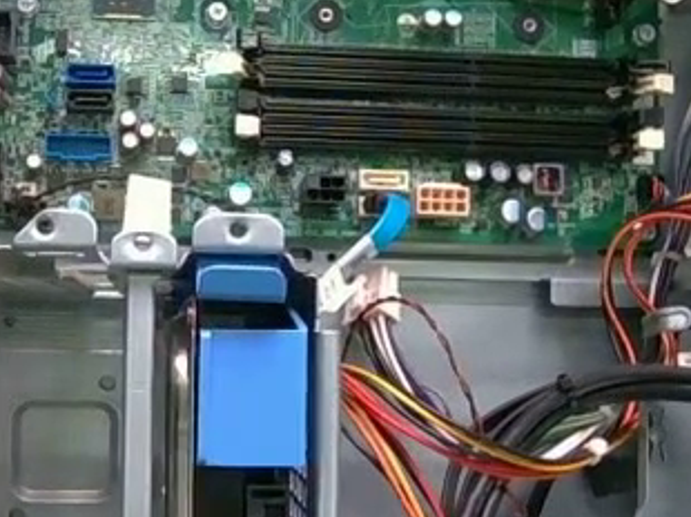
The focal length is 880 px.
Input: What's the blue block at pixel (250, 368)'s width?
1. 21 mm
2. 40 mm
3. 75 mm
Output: 1.
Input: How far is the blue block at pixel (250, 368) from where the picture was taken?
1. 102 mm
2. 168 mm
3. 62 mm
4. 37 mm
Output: 2.
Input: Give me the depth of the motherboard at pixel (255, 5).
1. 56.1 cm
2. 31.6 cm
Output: 2.
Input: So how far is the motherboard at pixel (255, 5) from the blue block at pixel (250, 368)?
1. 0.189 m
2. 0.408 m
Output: 1.
